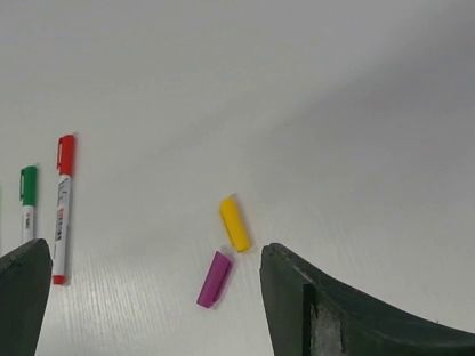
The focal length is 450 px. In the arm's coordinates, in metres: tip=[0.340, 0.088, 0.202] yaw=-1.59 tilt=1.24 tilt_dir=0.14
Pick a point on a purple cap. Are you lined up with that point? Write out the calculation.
Purple cap: at (222, 264)
Where the gripper would land if lowered vertically: (288, 300)
Gap right in the image: about -0.045 m
Gap up in the image: about 0.028 m
Image right, in the arm's axes = (cos(yaw), sin(yaw)) = (cos(-1.59), sin(-1.59)) = (-0.019, -1.000)
Image up, in the arm's axes = (-sin(yaw), cos(yaw)) = (1.000, -0.019)
Move = gap right * image right + gap up * image up = -0.045 * (-0.019, -1.000) + 0.028 * (1.000, -0.019) = (0.029, 0.044) m
Goal = tip + move = (0.340, 0.088) + (0.029, 0.044) = (0.369, 0.132) m
Length of the move = sqrt(0.029^2 + 0.044^2) = 0.053 m
Lined up (within 0.02 m)? 0.053 >= 0.02, so no
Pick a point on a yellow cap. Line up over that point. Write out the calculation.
Yellow cap: at (234, 224)
Where the gripper would land if lowered vertically: (288, 300)
Gap right in the image: about -0.033 m
Gap up in the image: about 0.057 m
Image right, in the arm's axes = (cos(yaw), sin(yaw)) = (cos(-1.59), sin(-1.59)) = (-0.019, -1.000)
Image up, in the arm's axes = (-sin(yaw), cos(yaw)) = (1.000, -0.019)
Move = gap right * image right + gap up * image up = -0.033 * (-0.019, -1.000) + 0.057 * (1.000, -0.019) = (0.058, 0.032) m
Goal = tip + move = (0.340, 0.088) + (0.058, 0.032) = (0.398, 0.120) m
Length of the move = sqrt(0.058^2 + 0.032^2) = 0.066 m
Lined up already (within 0.02 m)? 0.066 >= 0.02, so no
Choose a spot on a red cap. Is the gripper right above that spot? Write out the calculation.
Red cap: at (66, 144)
Where the gripper would land if lowered vertically: (288, 300)
Gap right in the image: about -0.194 m
Gap up in the image: about 0.153 m
Image right, in the arm's axes = (cos(yaw), sin(yaw)) = (cos(-1.59), sin(-1.59)) = (-0.019, -1.000)
Image up, in the arm's axes = (-sin(yaw), cos(yaw)) = (1.000, -0.019)
Move = gap right * image right + gap up * image up = -0.194 * (-0.019, -1.000) + 0.153 * (1.000, -0.019) = (0.157, 0.191) m
Goal = tip + move = (0.340, 0.088) + (0.157, 0.191) = (0.497, 0.279) m
Length of the move = sqrt(0.157^2 + 0.191^2) = 0.247 m
Lined up (within 0.02 m)? 0.247 >= 0.02, so no
